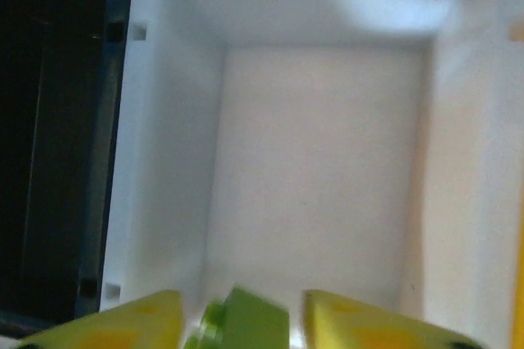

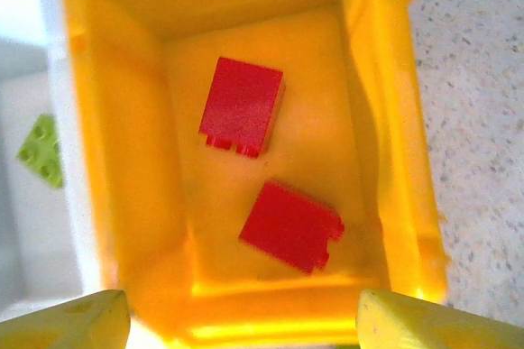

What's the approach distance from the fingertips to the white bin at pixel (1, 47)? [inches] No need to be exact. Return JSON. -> {"result_in": 5}
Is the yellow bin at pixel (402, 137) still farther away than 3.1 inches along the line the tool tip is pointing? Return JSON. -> {"result": false}
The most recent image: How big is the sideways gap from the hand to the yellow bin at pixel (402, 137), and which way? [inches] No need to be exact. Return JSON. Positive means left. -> {"left_in": -2}
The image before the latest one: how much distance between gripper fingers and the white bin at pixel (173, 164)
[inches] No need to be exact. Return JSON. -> {"result_in": 3}
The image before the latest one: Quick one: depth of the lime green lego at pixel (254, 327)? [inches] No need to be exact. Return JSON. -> {"result_in": 4}
